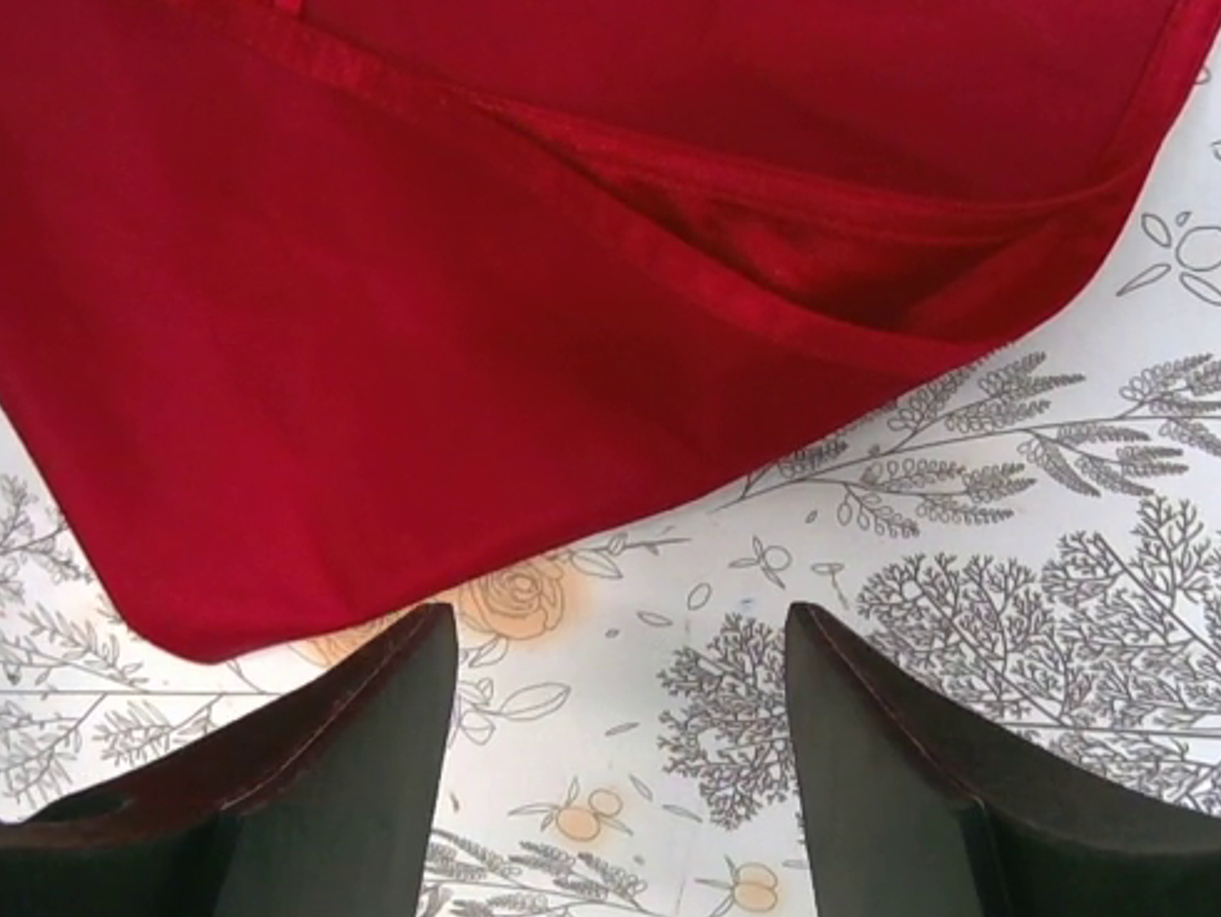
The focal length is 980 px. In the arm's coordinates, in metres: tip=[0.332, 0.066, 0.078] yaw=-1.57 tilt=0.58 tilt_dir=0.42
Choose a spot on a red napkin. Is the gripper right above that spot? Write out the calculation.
Red napkin: pixel (384, 242)
Going straight down, the gripper lands at: (700, 493)
Error right in the picture ≈ -0.067 m
Error up in the picture ≈ 0.051 m
Picture right, in the arm's axes = (cos(yaw), sin(yaw)) = (cos(-1.57), sin(-1.57)) = (0.001, -1.000)
Picture up, in the arm's axes = (-sin(yaw), cos(yaw)) = (1.000, 0.001)
Move = error right * picture right + error up * picture up = -0.067 * (0.001, -1.000) + 0.051 * (1.000, 0.001) = (0.051, 0.067) m
Target = tip + move = (0.332, 0.066) + (0.051, 0.067) = (0.383, 0.133) m
Distance to move = sqrt(0.051^2 + 0.067^2) = 0.084 m
Lined up (within 0.02 m)? 0.084 >= 0.02, so no
